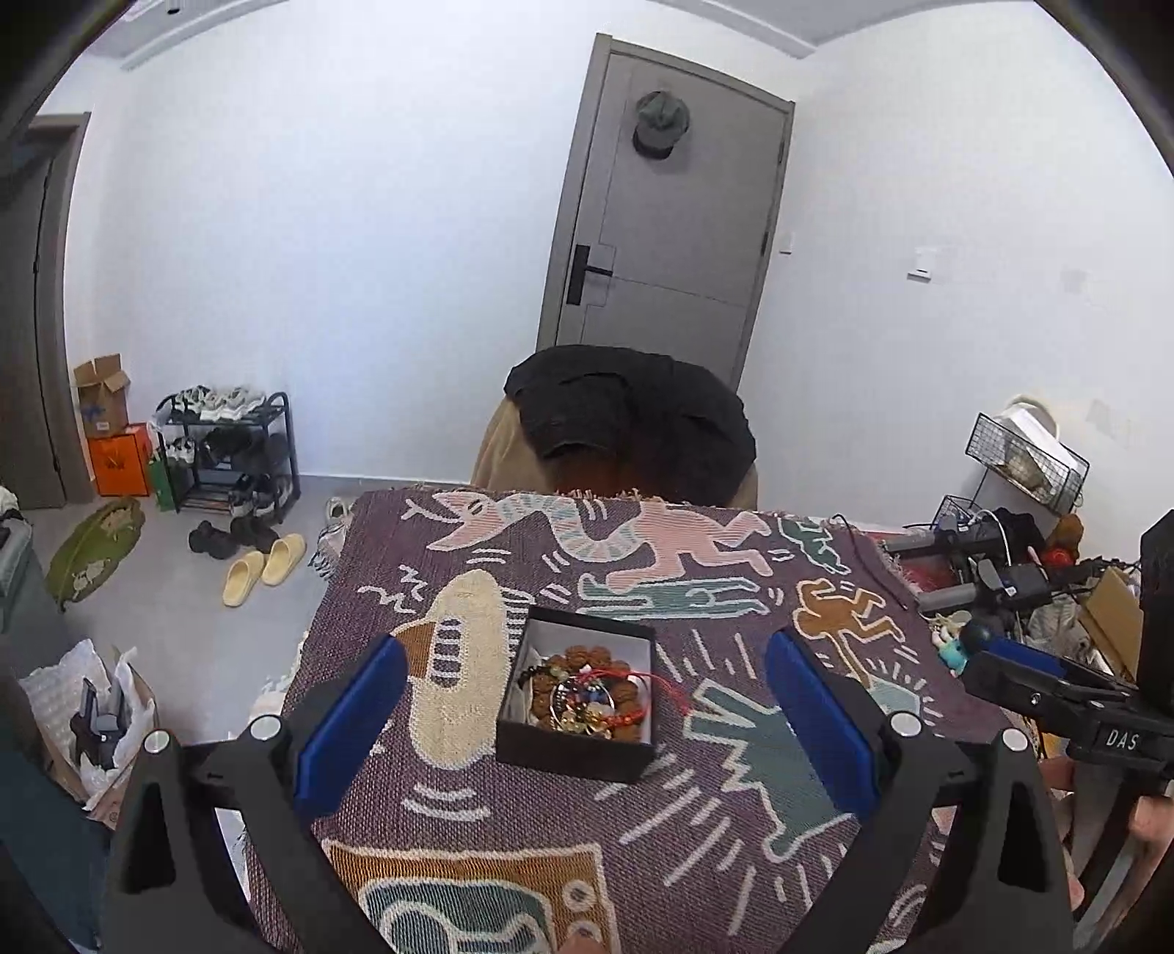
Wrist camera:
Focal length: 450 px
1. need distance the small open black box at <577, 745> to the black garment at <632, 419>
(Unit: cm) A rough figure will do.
63
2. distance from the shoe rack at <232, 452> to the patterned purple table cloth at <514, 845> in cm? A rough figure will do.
191
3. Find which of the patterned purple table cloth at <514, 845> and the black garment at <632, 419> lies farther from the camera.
black garment
